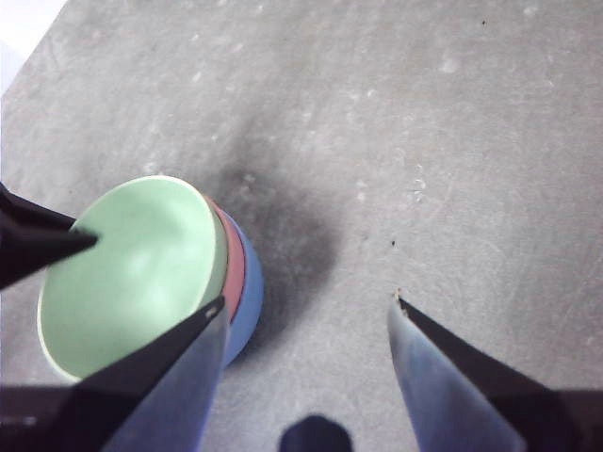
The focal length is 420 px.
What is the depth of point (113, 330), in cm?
31.5
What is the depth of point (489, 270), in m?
0.308
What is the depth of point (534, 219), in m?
0.312
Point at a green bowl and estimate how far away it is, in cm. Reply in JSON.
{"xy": [154, 267], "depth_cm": 34.6}
